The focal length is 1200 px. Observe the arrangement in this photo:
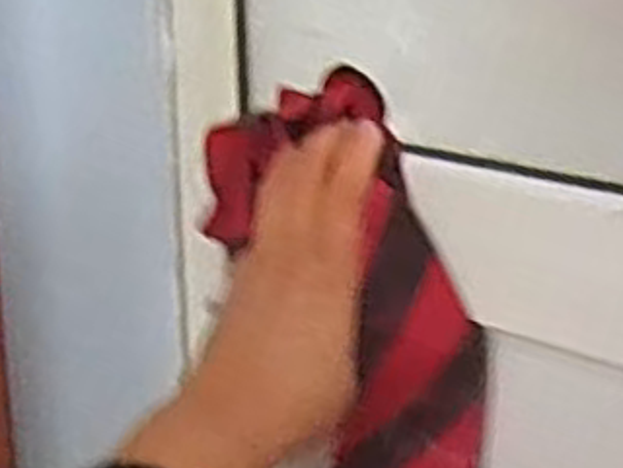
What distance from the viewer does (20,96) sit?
52.9 cm

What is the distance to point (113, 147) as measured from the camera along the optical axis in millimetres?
569

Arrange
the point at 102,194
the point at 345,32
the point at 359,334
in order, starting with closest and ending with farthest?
1. the point at 359,334
2. the point at 345,32
3. the point at 102,194

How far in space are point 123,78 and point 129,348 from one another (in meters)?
0.128

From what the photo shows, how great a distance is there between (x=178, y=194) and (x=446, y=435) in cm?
19.2

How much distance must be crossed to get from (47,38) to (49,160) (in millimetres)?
54

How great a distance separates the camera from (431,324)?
1.545ft

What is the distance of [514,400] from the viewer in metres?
0.479

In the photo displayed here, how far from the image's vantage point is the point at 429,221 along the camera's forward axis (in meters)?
0.473

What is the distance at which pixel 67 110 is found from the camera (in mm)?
549

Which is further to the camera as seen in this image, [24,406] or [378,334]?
[24,406]

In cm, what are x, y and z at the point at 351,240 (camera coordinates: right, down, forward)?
(1.6, 0.3, 47.4)

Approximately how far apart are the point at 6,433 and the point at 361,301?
182 millimetres

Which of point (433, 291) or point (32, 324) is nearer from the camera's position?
point (433, 291)

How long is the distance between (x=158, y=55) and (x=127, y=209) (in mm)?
75

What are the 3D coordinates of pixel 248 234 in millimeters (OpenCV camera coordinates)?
(-26, 0, 505)

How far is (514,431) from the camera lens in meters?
0.483

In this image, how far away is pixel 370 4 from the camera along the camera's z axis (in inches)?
19.70

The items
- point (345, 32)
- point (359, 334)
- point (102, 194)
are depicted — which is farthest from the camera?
point (102, 194)

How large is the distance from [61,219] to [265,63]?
117 millimetres

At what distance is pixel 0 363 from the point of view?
1.767 ft

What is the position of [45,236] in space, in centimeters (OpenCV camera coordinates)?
(-11.9, 0.1, 54.7)

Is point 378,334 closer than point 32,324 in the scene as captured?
Yes
